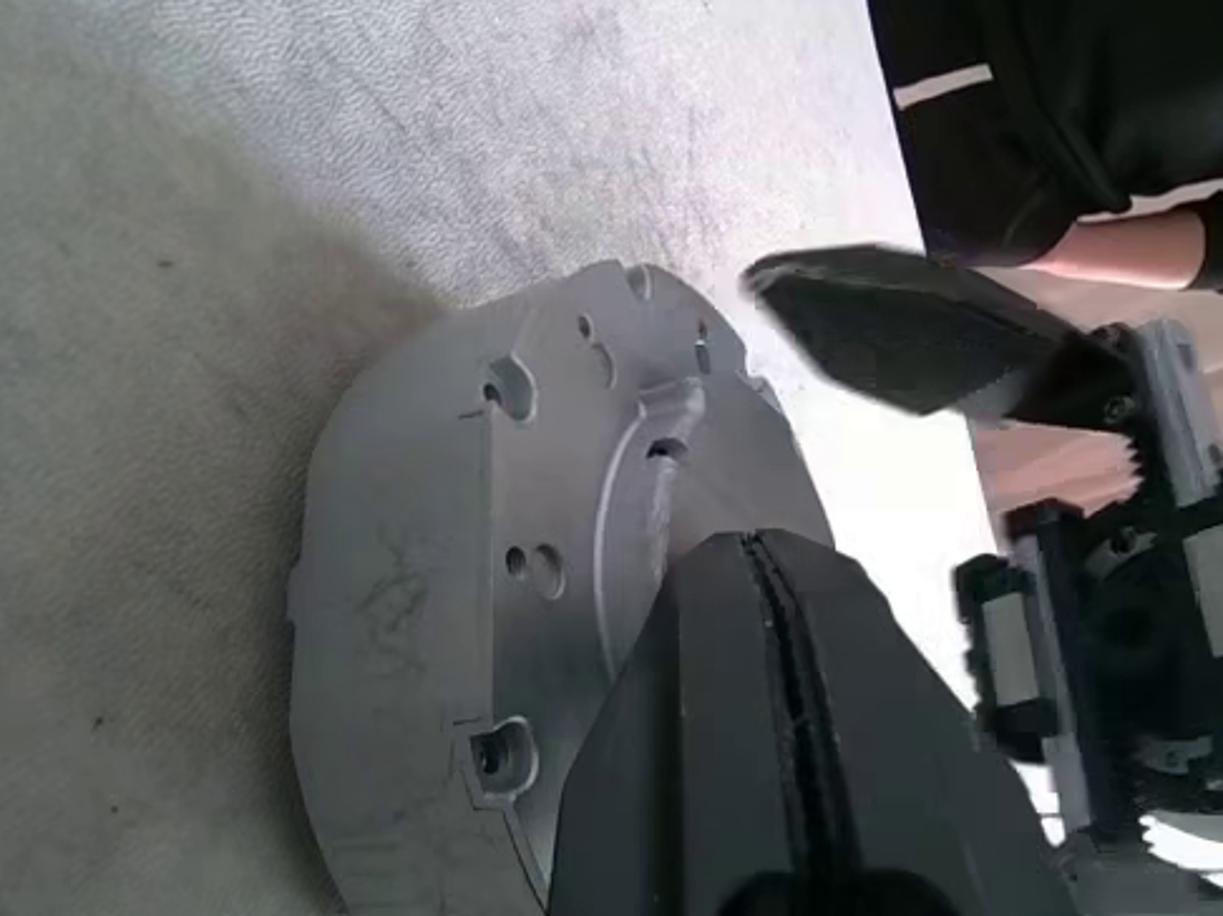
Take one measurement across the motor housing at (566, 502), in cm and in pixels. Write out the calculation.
True size ≈ 8.8 cm
Edges: (332, 880), (696, 294)
Size in pixels = √((696 − 332)² + (880 − 294)²) = 690 px
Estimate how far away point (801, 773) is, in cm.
6.6
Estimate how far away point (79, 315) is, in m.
0.094
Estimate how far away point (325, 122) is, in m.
0.131
